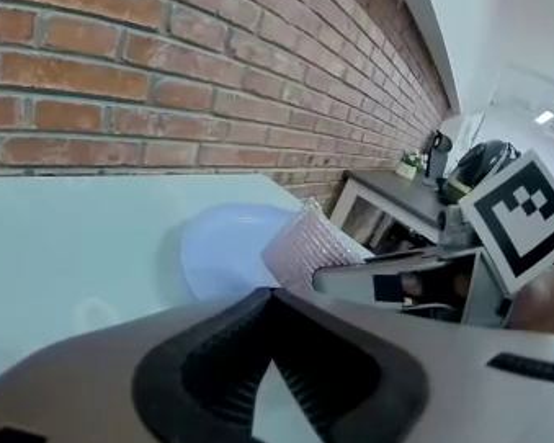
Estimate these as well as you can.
depth diff pixel (x=281, y=161) - the scrubber at (x=314, y=241) ... 449 mm
measured depth of the plate at (x=224, y=244) ... 326 mm
pixel (x=206, y=85) distance from viewpoint ... 395 mm
pixel (x=445, y=144) camera range ... 1939 mm
Euclidean distance pixel (x=281, y=161) to the scrubber at (x=314, y=241) ... 486 mm
